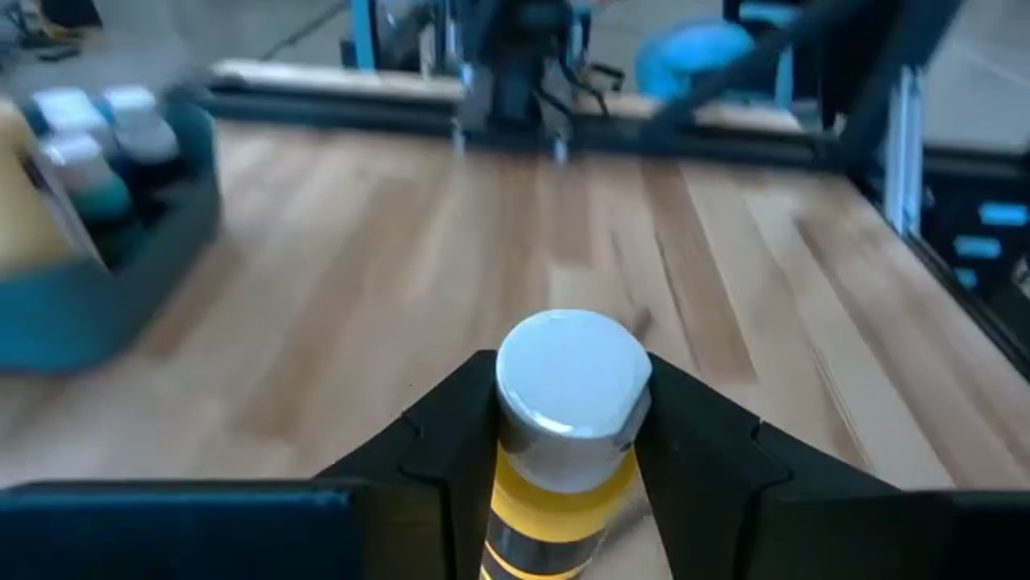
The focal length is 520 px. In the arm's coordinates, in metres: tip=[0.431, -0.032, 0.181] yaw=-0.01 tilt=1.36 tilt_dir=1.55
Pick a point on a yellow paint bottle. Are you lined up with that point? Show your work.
Yellow paint bottle: pixel (554, 435)
Going straight down, the gripper lands at: (566, 385)
Error right in the image: about -0.006 m
Error up in the image: about -0.026 m
Image right, in the arm's axes = (cos(yaw), sin(yaw)) = (cos(-0.01), sin(-0.01)) = (1.000, -0.010)
Image up, in the arm's axes = (-sin(yaw), cos(yaw)) = (0.010, 1.000)
Move = error right * image right + error up * image up = -0.006 * (1.000, -0.010) + (-0.026) * (0.010, 1.000) = (-0.006, -0.026) m
New position = tip + move = (0.431, -0.032) + (-0.006, -0.026) = (0.425, -0.058) m
Length of the move = sqrt((-0.006)^2 + (-0.026)^2) = 0.027 m
Lined up (within 0.02 m)? 0.027 >= 0.02, so no
